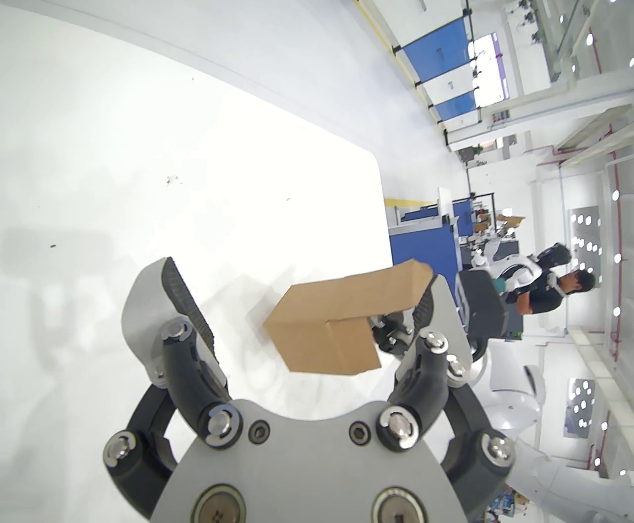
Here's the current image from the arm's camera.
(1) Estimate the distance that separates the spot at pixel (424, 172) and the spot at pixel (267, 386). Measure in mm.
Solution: The distance is about 4868 mm.
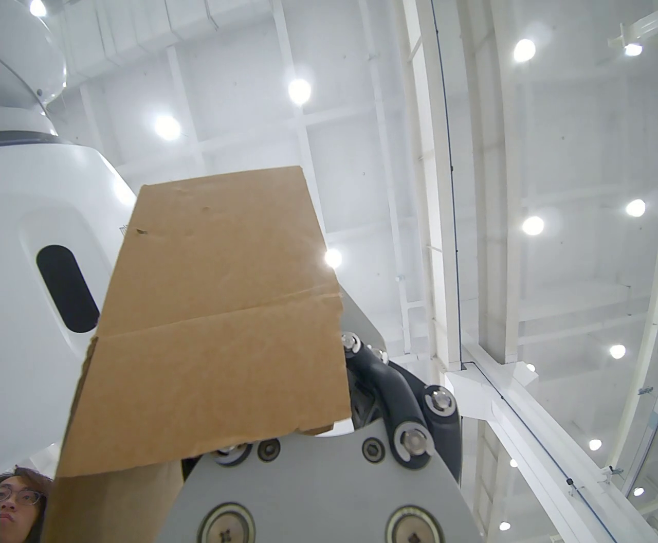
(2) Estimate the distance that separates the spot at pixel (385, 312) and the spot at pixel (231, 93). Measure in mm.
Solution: The distance is about 5585 mm.
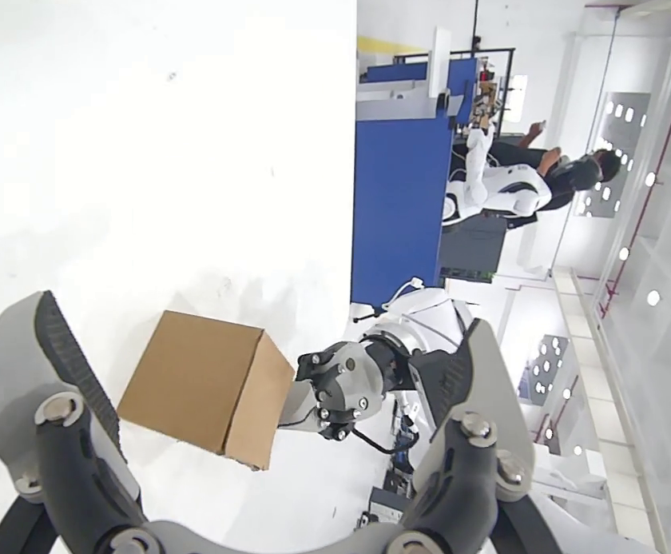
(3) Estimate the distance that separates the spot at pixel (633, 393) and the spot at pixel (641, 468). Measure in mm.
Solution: The distance is about 1040 mm.
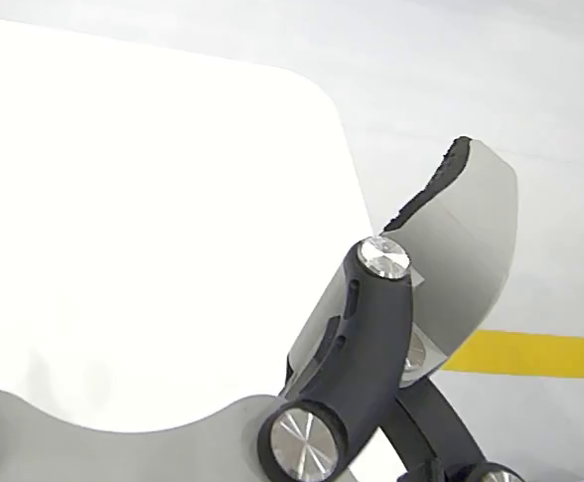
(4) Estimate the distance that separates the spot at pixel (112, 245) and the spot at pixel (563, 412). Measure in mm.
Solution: The distance is about 1445 mm.
